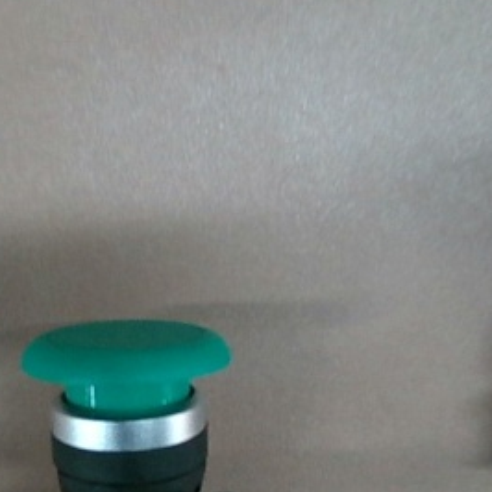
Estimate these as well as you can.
If you measured the green button at (117, 367) with a tape, what would you get along its longest side? Use centimetres. Reply in plain English.
Answer:
The estimated length of the green button at (117, 367) is 3.6 cm.
So how far away from us is the green button at (117, 367) in this picture? Use centimetres. Reply in plain English.
Answer:
From the viewpoint of this photo, the green button at (117, 367) is 12.6 cm away.
